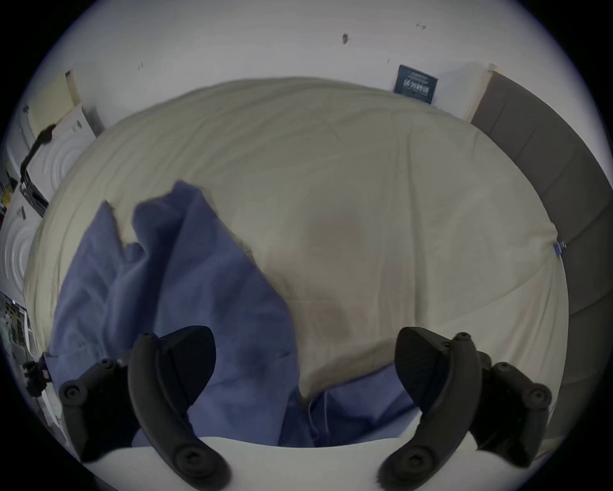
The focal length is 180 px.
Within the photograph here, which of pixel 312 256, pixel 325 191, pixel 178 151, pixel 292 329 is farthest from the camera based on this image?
pixel 178 151

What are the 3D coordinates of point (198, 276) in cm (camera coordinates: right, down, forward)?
(-9.0, 2.6, 13.1)

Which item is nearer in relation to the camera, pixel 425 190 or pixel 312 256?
pixel 312 256

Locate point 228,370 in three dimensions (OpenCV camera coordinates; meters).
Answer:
(-0.057, 0.091, 0.104)

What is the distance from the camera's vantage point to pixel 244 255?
5.52 inches

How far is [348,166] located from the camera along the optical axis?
19.3 centimetres

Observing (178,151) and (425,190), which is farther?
(178,151)

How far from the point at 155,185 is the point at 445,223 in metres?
0.36

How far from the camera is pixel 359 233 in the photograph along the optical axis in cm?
15.2

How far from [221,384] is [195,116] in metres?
0.47

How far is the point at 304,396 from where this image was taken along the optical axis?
9.7 centimetres

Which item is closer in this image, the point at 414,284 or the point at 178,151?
the point at 414,284

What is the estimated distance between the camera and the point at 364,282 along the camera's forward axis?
0.13 metres

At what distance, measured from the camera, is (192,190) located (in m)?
0.17

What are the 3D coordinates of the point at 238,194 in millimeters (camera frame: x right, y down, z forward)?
(-70, -52, 171)

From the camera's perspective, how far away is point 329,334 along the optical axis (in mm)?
117

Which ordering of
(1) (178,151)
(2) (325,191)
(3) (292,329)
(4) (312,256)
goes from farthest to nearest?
(1) (178,151)
(2) (325,191)
(4) (312,256)
(3) (292,329)

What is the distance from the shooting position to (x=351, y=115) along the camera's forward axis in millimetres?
265

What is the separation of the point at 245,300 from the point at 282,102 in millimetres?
371

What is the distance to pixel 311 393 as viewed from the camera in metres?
0.10

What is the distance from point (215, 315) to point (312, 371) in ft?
0.28

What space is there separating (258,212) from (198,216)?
0.06m

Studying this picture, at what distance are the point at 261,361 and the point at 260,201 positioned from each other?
0.14 m
